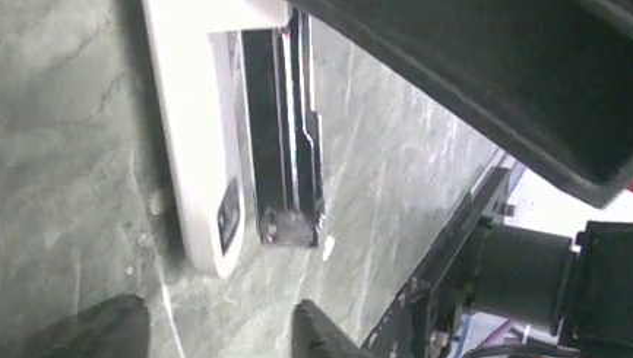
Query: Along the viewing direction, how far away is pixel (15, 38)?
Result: It's roughly 107 mm from the lens.
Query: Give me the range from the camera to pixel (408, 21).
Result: The camera is 108 mm from pixel (408, 21).
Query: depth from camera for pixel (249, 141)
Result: Approximately 145 mm.
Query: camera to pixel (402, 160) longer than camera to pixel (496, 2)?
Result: Yes
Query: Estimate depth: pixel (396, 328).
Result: Depth: 348 mm.
